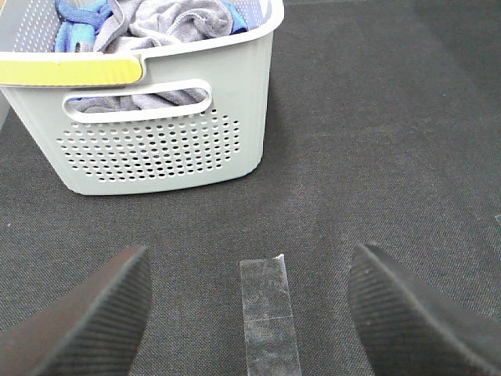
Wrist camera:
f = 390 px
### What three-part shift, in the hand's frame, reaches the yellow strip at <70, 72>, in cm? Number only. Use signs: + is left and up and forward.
[12.9, 3.8, 19.5]

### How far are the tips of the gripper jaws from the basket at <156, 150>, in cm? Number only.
27.5

